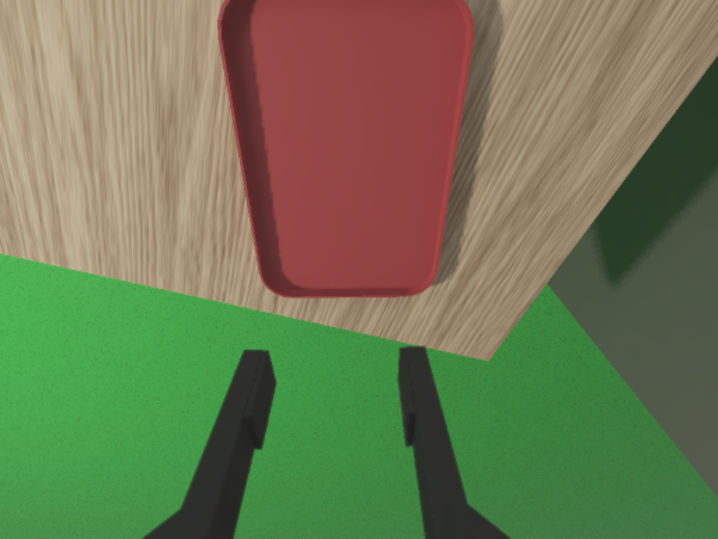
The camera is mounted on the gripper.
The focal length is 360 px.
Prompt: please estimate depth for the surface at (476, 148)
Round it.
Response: 32 cm

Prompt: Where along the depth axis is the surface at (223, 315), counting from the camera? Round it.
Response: 143 cm

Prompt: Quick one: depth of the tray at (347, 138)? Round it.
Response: 31 cm

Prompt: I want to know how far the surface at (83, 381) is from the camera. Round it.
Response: 161 cm

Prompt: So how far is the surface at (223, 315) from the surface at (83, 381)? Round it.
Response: 79 cm

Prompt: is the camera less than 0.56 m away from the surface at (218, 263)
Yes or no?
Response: Yes

